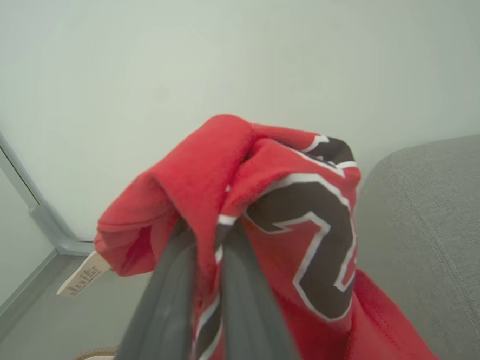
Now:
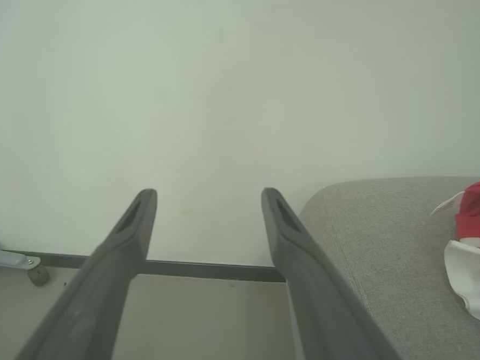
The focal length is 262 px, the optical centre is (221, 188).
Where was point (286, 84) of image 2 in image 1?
[340, 50]
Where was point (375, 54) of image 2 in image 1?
[439, 2]
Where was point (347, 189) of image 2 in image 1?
[416, 153]
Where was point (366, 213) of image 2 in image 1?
[442, 177]
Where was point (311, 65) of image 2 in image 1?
[367, 25]
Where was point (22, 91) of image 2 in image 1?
[81, 95]
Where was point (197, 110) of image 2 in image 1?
[247, 90]
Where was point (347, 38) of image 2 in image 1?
out of view
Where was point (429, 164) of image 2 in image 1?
out of view
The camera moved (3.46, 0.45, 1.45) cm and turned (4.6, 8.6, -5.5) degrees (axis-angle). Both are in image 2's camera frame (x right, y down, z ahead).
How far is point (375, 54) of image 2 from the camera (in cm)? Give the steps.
Same point in image 1: (439, 2)
Lens distortion: too large to triangulate
Depth by eye ≈ 40.4 cm
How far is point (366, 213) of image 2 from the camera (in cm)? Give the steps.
Same point in image 1: (442, 177)
Lens distortion: too large to triangulate
Depth by eye ≈ 35.0 cm
